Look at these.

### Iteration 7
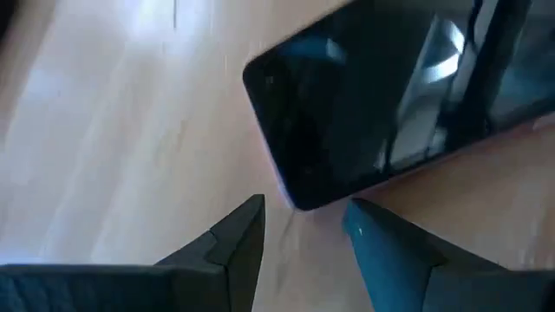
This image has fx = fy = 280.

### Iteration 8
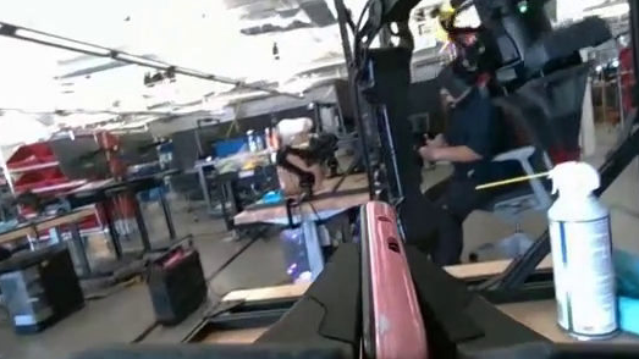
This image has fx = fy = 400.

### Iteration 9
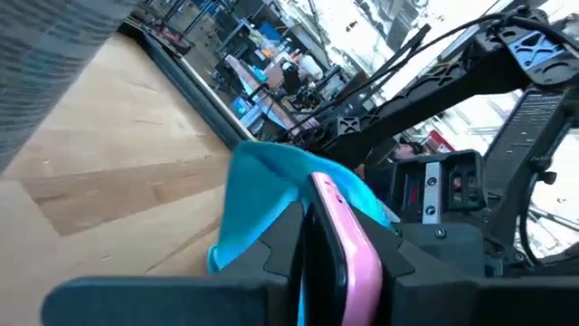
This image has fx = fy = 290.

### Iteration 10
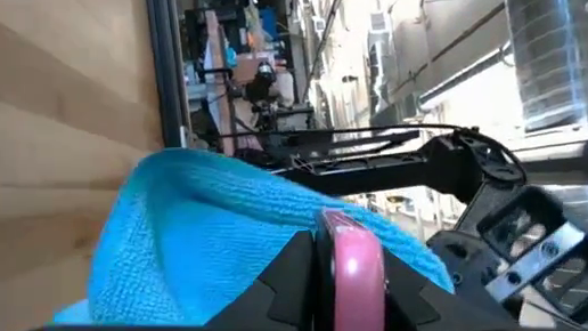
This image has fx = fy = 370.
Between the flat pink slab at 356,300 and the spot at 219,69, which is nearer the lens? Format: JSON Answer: {"result": "flat pink slab at 356,300"}
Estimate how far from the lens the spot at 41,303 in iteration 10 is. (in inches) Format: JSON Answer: {"result_in": 7.6}
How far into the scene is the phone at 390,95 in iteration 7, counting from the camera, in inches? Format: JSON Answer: {"result_in": 4.2}
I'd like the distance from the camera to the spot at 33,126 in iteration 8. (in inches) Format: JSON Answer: {"result_in": 173.5}
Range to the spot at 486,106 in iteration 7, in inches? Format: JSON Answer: {"result_in": 3.8}
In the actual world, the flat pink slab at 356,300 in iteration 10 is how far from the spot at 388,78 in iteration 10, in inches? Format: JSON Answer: {"result_in": 199.0}
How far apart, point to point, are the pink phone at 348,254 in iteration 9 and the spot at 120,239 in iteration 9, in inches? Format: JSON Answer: {"result_in": 7.8}
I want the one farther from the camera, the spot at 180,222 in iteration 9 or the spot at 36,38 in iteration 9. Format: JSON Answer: {"result": "spot at 180,222 in iteration 9"}
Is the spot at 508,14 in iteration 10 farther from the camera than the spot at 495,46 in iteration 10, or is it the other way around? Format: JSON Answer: {"result": "spot at 495,46 in iteration 10"}
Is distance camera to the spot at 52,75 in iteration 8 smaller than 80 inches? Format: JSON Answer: {"result": false}
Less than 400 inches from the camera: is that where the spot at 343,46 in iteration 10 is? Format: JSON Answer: {"result": true}
